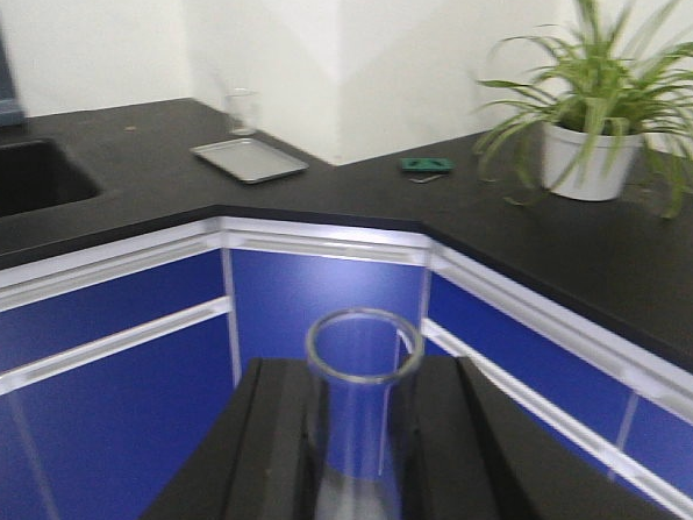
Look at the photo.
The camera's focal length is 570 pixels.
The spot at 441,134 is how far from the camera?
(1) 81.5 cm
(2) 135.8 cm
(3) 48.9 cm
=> (2)
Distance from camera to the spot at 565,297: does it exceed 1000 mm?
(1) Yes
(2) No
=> (2)
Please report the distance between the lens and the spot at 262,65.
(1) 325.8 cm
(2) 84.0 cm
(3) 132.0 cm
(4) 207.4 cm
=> (3)
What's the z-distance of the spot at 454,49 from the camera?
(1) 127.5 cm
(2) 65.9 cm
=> (1)
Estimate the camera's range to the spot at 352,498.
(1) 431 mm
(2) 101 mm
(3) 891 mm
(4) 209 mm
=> (2)
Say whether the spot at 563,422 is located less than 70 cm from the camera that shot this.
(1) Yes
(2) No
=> (2)
